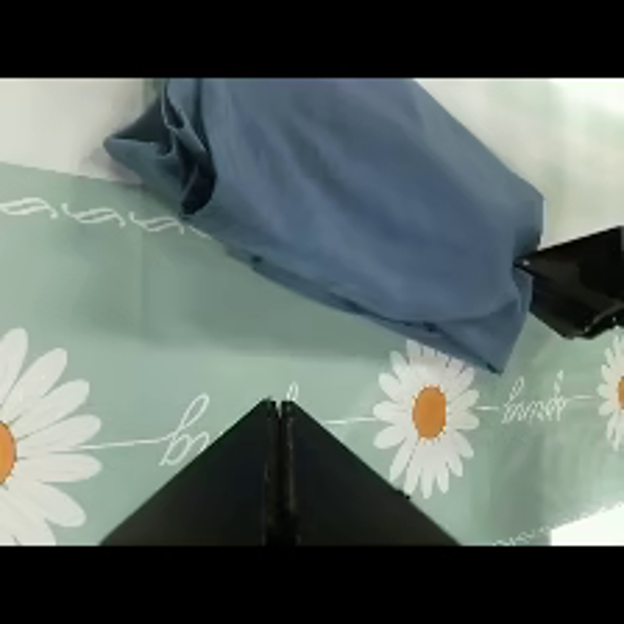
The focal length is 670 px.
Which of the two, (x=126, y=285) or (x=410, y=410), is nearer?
(x=126, y=285)

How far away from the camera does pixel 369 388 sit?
0.453 metres

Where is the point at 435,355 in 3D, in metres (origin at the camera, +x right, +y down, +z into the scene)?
(0.109, 0.024, 0.501)

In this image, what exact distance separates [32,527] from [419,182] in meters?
0.316

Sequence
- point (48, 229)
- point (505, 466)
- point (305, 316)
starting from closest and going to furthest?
1. point (48, 229)
2. point (305, 316)
3. point (505, 466)

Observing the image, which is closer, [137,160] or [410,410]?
[137,160]

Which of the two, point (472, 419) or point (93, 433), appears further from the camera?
point (472, 419)

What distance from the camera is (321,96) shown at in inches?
16.24

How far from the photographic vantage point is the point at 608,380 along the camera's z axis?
0.674 m

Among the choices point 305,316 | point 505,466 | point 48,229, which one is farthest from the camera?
point 505,466

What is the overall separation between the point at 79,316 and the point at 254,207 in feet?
0.376

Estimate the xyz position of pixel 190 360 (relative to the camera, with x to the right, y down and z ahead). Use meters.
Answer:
(-0.054, 0.021, 0.364)

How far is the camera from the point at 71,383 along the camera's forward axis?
321 millimetres

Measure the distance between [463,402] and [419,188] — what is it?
0.572 ft

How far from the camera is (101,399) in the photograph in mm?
331

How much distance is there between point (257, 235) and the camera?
1.253ft

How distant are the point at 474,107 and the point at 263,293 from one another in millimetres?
271

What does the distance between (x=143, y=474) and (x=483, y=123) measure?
395 millimetres

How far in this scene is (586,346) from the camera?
0.647 metres

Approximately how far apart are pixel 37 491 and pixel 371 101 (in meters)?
0.306

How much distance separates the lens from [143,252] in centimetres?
34.9

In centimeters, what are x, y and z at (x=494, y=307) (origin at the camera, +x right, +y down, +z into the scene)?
(15.0, -1.1, 49.4)

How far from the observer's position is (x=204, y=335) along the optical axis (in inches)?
14.59
